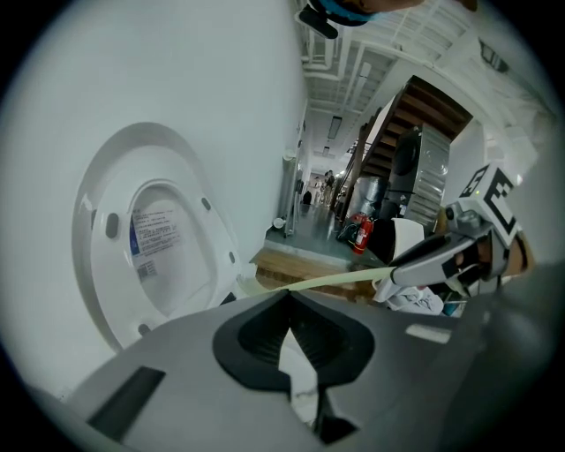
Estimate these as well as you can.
Could you estimate how far the brush handle at pixel x=327, y=280 is from the camera? Reply in plain English. Answer: Roughly 176 mm.
Out of pixel x=382, y=134 and pixel x=332, y=110, which one is the farther away? Reply in plain English. Answer: Looks like pixel x=332, y=110.
how far away is pixel x=166, y=272 from the camera in this shot
Reply in plain English. Answer: 259 mm from the camera.
Range to pixel x=395, y=196? Reply in plain English. Answer: It's about 1406 mm away.
Of pixel x=163, y=260 and pixel x=218, y=283, which lies nearer to the camera? Reply in plain English. Answer: Going with pixel x=163, y=260.
If I'm looking through this camera, how far away is pixel x=373, y=148? Reply in plain English. Answer: Pixel x=373, y=148 sits about 2106 mm away.
What's the 3D distance the brush handle at pixel x=327, y=280 to pixel x=382, y=134? Reply in plain English. Answer: About 2867 mm.
